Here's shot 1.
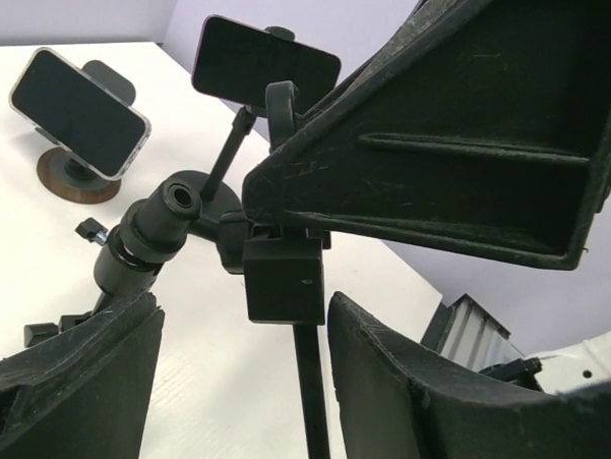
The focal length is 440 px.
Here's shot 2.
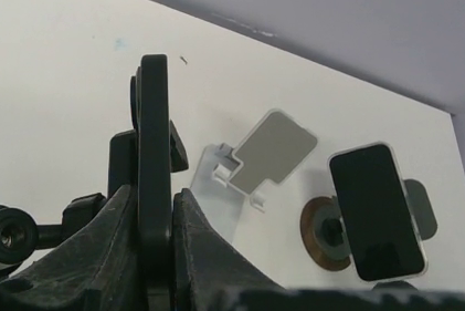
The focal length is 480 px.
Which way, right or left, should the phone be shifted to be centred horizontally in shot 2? left
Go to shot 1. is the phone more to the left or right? left
